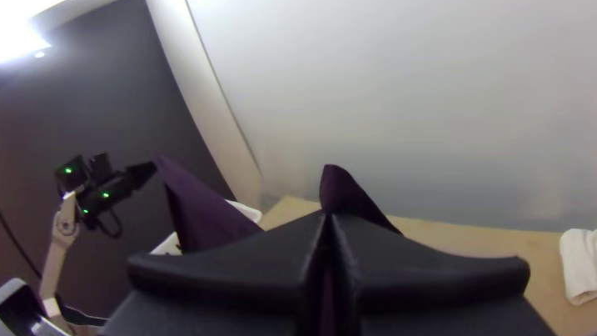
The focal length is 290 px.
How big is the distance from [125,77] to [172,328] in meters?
1.846

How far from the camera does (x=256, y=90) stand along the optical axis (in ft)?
3.687

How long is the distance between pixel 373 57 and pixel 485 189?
0.478 meters

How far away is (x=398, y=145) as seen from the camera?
0.798 m

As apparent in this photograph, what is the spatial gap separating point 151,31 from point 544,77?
1959 mm

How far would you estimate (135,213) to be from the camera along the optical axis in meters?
1.563

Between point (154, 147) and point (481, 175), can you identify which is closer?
point (481, 175)

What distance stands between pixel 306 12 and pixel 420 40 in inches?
13.79

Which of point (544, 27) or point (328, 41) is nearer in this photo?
point (544, 27)

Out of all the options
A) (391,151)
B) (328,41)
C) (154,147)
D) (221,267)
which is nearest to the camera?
(221,267)

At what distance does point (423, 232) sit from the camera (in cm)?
68.9

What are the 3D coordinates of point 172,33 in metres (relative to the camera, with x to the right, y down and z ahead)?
(-0.737, -0.733, 1.384)

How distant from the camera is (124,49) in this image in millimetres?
1415

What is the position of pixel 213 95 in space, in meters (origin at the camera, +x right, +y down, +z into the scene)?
(-0.445, -0.364, 1.401)

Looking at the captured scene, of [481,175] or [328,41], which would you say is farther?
[328,41]

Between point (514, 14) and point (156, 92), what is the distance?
1.813m

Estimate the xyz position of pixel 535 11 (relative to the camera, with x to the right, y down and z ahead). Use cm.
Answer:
(45.9, -30.0, 34.9)

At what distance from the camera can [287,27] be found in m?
0.825

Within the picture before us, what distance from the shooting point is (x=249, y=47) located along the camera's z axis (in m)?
1.004

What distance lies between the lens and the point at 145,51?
59.35 inches

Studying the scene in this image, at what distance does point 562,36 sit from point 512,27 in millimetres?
116

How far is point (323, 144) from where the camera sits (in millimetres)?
1026

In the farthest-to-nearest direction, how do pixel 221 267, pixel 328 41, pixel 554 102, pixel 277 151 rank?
pixel 277 151 > pixel 328 41 > pixel 554 102 > pixel 221 267
